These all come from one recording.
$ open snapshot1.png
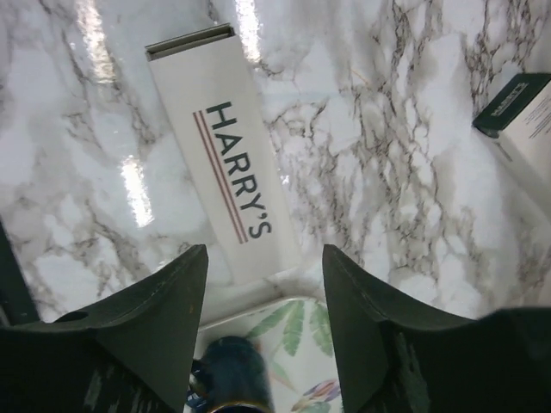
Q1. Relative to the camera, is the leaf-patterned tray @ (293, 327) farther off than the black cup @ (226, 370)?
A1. yes

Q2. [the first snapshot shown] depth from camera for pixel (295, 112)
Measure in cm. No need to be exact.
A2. 25cm

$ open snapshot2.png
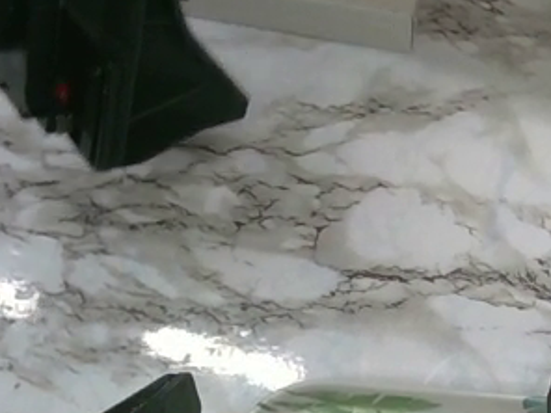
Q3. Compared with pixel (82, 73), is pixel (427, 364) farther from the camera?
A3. yes

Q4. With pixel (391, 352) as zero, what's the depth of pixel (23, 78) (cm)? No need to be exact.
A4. -6cm

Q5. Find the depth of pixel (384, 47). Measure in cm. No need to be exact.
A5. 41cm

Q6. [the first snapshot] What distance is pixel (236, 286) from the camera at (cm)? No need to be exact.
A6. 30cm

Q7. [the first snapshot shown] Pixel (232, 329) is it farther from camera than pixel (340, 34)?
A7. yes

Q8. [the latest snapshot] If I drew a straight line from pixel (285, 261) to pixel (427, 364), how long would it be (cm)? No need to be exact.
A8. 9cm

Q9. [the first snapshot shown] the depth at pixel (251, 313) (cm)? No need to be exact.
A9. 30cm

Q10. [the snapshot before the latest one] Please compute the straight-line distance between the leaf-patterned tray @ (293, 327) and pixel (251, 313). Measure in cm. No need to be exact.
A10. 4cm

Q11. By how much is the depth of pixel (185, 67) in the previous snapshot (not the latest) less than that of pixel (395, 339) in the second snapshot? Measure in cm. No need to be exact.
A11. 15cm

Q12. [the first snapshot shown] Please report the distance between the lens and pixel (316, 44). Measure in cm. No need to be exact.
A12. 24cm

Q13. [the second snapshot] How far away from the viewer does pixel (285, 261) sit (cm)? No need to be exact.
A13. 38cm

